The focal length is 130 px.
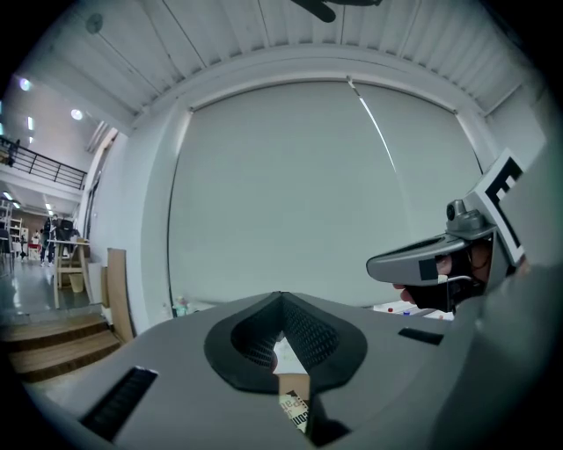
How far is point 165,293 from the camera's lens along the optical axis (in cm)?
82.0

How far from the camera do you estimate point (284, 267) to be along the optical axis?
0.703 meters

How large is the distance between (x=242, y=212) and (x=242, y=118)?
2.807ft

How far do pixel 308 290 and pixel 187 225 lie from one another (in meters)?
0.944

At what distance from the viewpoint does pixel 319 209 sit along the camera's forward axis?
713 millimetres

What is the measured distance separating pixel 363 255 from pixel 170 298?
57.93 inches

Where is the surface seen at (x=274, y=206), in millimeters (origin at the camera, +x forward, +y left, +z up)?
(765, 38, 104)

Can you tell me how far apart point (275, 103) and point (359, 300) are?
155.0 centimetres

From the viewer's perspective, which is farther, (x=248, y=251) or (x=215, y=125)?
(x=215, y=125)

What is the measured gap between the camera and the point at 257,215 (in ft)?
2.553

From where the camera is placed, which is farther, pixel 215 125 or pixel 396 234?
pixel 215 125

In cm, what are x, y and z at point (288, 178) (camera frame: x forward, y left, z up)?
(77.6, -4.6, 27.9)

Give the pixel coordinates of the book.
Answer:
[296,409]

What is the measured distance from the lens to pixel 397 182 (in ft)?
2.126

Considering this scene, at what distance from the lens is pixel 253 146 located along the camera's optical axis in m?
0.862

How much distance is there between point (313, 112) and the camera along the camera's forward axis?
82.4 centimetres

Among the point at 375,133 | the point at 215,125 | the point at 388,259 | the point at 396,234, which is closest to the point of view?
the point at 388,259

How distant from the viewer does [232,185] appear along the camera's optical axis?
0.844 metres
